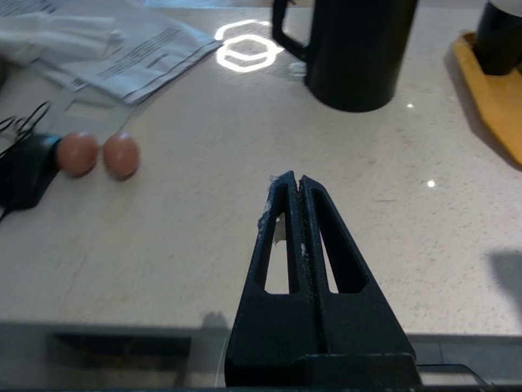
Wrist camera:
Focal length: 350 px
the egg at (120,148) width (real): 1.7 inches.
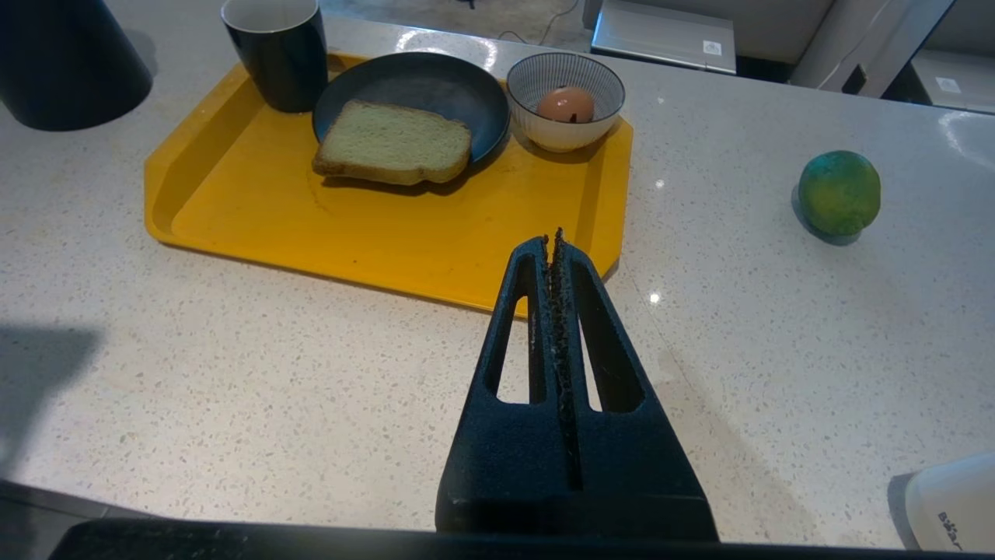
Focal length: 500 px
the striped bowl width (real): 4.4 inches.
